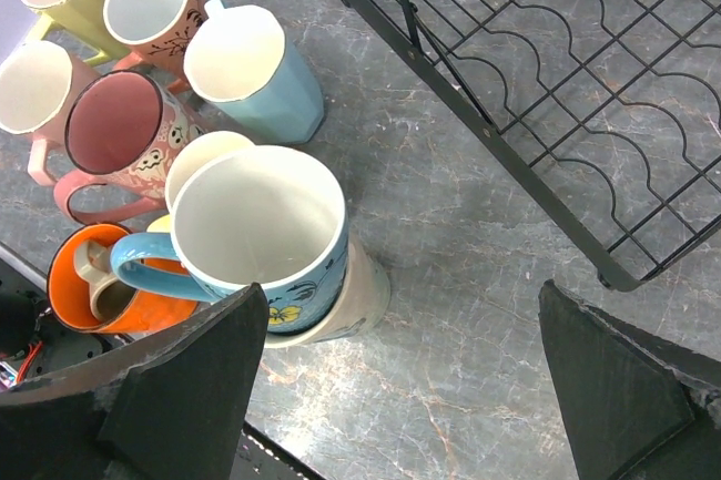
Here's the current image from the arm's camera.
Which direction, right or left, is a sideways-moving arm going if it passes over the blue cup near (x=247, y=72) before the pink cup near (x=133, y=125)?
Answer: left
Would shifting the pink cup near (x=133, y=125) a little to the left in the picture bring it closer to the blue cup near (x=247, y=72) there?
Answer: no
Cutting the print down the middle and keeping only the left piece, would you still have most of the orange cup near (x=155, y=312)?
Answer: yes
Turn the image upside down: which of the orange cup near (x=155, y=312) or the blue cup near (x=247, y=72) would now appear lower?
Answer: the blue cup
